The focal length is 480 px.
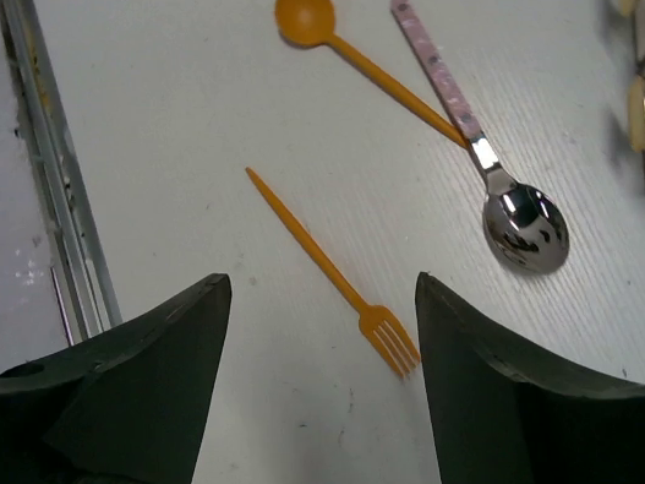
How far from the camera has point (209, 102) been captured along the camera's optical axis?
0.362 metres

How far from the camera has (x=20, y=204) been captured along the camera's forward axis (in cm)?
39.3

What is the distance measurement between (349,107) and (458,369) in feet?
0.856

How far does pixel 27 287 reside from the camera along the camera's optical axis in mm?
381

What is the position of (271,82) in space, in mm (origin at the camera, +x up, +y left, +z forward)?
(116, 37, 350)

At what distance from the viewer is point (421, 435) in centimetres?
29.3

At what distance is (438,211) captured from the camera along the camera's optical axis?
12.04 inches

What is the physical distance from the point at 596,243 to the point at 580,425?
0.268m

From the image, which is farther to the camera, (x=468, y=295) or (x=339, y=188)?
(x=339, y=188)

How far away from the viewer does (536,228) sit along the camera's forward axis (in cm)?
26.2

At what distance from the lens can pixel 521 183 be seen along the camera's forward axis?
287 millimetres

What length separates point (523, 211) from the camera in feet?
0.881

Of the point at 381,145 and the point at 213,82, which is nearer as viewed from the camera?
the point at 381,145

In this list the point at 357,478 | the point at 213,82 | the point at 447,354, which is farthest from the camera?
the point at 213,82

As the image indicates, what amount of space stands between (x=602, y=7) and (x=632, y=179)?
0.371 feet

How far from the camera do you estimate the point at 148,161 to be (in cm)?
37.0

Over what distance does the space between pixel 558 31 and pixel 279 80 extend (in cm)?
19.1

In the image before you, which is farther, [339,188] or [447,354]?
[339,188]

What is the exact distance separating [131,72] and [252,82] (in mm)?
107

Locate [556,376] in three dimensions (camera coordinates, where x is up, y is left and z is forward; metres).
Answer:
(-0.021, -0.036, 0.072)

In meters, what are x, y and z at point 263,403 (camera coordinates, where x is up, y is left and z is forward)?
(-0.107, 0.039, 0.322)

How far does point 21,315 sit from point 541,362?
405 millimetres

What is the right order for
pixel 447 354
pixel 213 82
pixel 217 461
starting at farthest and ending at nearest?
pixel 213 82
pixel 217 461
pixel 447 354
